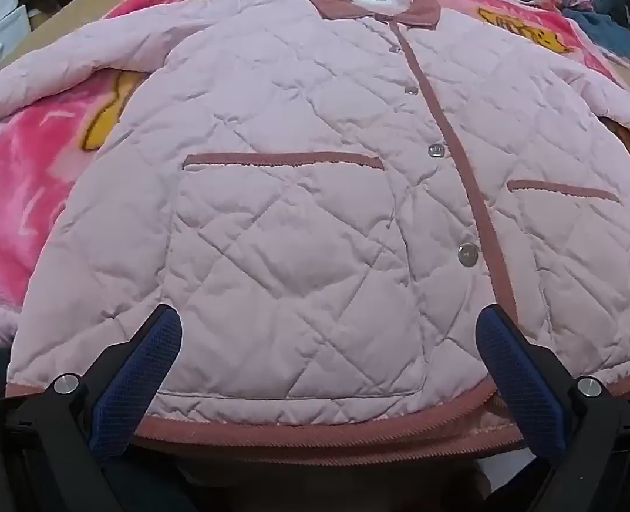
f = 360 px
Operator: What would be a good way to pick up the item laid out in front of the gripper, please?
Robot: Pinch a fold of fabric gently
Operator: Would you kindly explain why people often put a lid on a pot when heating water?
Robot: A lid keeps heat and steam in, so the water boils sooner.
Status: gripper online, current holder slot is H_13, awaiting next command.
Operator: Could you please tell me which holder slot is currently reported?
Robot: H_13
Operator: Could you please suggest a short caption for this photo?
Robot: Quilted garment laid out flat
Operator: For the spot at pixel (204, 128) and the pink quilted jacket at (304, 201), which is farther from the camera?
Robot: The spot at pixel (204, 128)
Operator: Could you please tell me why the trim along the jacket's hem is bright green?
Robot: The trim along the hem is actually a brownish pink, not bright green.
